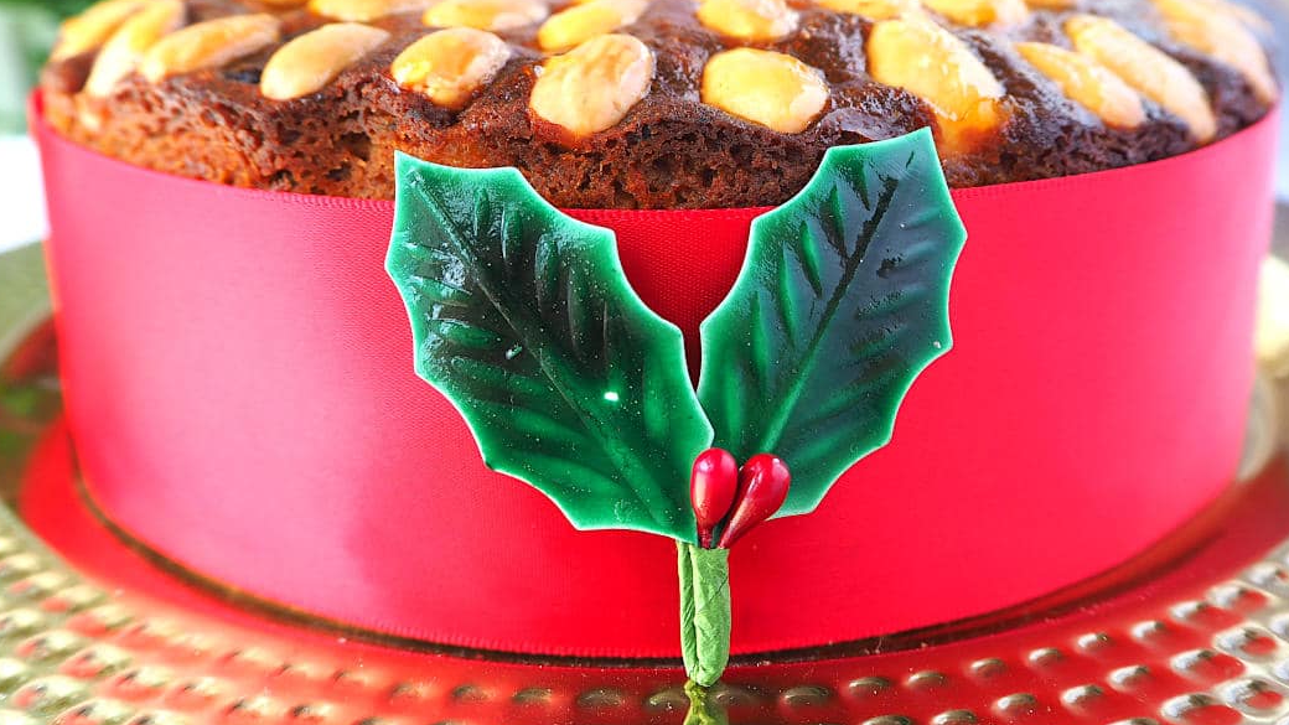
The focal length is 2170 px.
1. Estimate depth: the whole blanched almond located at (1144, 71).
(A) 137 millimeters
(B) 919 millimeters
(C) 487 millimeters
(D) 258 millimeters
D
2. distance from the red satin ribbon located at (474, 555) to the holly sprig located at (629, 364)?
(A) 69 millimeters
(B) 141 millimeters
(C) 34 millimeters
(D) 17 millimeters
C
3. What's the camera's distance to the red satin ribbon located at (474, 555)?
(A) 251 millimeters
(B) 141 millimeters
A
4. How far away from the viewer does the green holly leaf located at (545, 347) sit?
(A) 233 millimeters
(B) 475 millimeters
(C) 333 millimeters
A
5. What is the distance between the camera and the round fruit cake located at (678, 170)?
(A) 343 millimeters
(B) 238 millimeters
B
